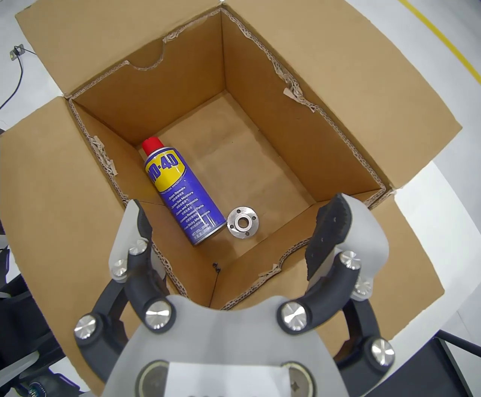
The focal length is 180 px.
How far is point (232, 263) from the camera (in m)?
0.31
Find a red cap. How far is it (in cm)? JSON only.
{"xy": [153, 145], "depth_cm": 29.1}
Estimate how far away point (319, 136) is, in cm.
21.5
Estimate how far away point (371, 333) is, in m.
0.06
